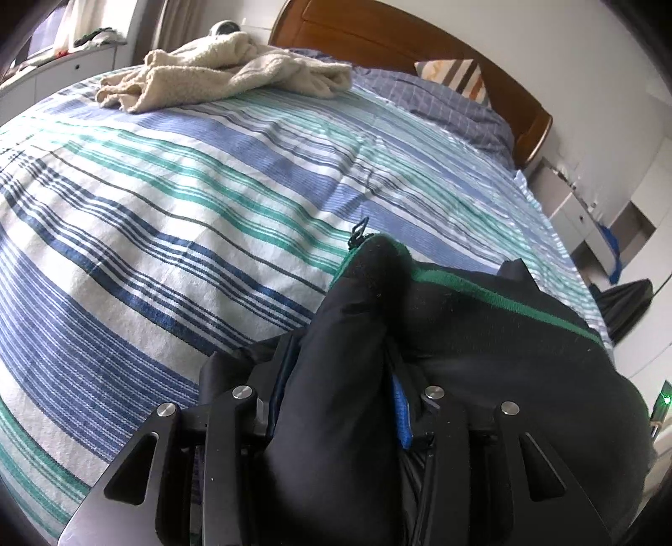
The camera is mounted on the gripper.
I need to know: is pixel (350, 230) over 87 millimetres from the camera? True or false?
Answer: true
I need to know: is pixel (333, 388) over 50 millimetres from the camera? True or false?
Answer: true
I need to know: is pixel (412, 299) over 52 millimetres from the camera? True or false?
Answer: true
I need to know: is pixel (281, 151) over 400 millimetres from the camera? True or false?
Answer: false
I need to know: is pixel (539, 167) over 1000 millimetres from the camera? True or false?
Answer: true
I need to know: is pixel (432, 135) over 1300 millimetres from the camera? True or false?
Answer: false
